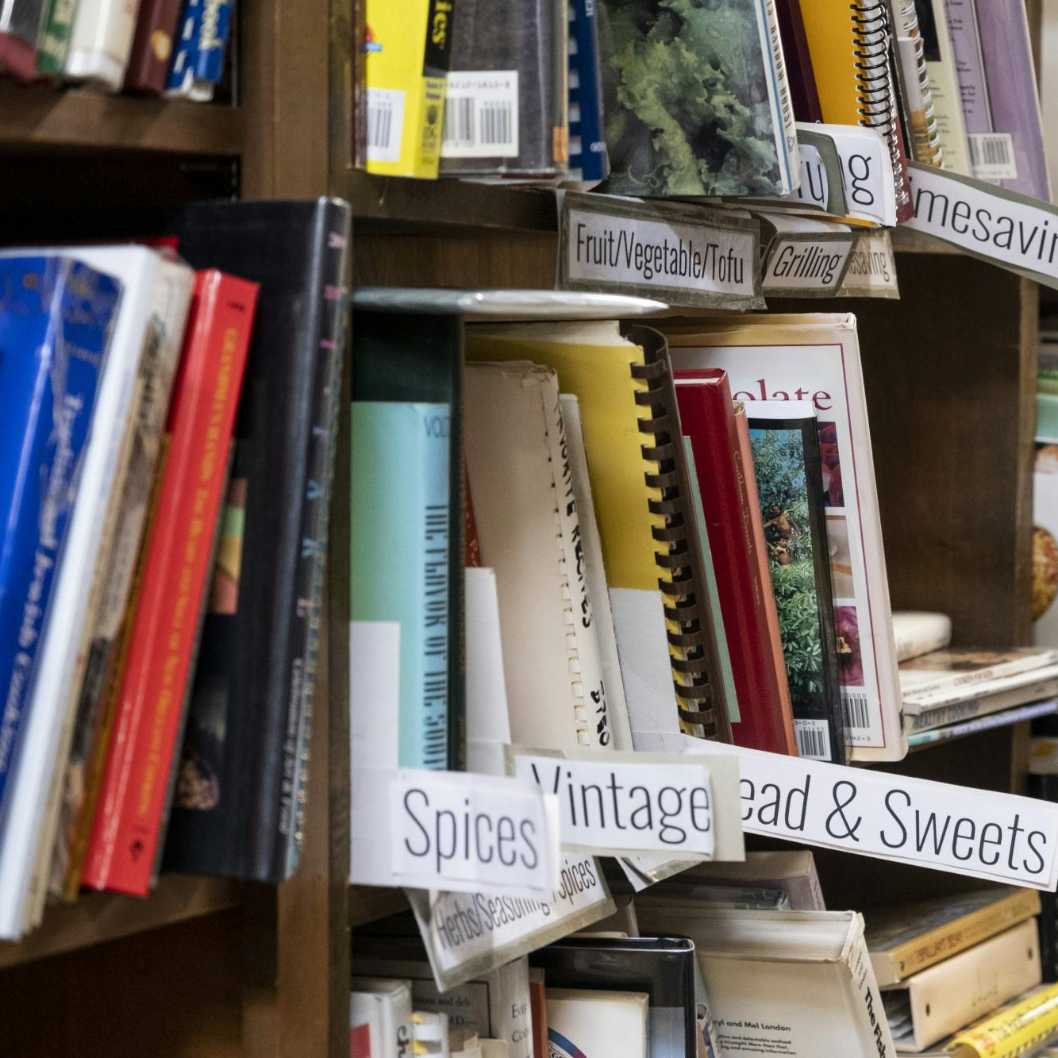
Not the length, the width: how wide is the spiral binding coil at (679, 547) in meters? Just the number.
0.02
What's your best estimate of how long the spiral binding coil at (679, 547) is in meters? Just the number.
0.22
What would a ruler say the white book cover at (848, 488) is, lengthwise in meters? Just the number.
0.27
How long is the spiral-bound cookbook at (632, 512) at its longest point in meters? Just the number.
0.22
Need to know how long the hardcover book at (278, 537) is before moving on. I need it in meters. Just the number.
0.29
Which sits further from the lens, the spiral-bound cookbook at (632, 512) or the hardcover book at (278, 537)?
spiral-bound cookbook
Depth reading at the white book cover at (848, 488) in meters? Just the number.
1.59
